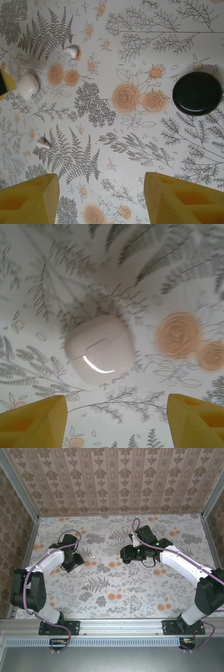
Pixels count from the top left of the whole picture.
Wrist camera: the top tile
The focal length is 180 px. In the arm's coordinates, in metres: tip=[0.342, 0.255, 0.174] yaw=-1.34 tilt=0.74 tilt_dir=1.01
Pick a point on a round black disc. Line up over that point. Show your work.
Round black disc: pixel (197, 93)
Going straight down, the gripper lands at: (168, 145)
Error right in the image ≈ 0.036 m
Error up in the image ≈ 0.059 m
Image right, in the arm's axes = (cos(yaw), sin(yaw)) = (cos(-1.34), sin(-1.34)) = (0.229, -0.973)
Image up, in the arm's axes = (-sin(yaw), cos(yaw)) = (0.973, 0.229)
Move = error right × image right + error up × image up = 0.036 × (0.229, -0.973) + 0.059 × (0.973, 0.229) = (0.066, -0.022) m
Goal = tip + move = (0.342, 0.255) + (0.066, -0.022) = (0.408, 0.233) m
Length of the move = √(0.066² + (-0.022)²) = 0.070 m
Lined up already (within 0.02 m)? 0.070 ≥ 0.02, so no
